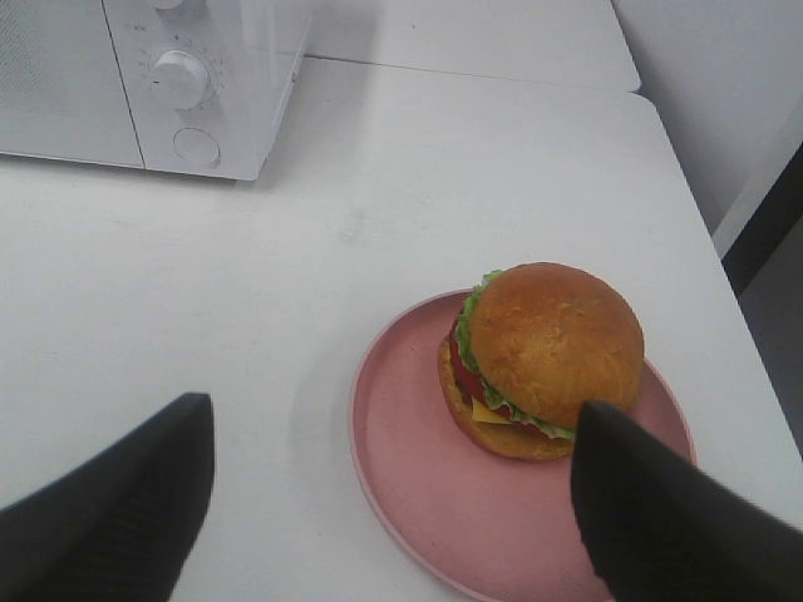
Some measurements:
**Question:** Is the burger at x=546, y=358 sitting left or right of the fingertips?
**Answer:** right

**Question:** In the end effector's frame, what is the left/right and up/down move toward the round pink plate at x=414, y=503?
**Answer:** 1.1 cm right, 17.0 cm down

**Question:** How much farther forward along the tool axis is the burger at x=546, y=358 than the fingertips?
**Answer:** about 18.7 cm

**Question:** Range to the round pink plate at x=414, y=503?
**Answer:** about 35.1 cm

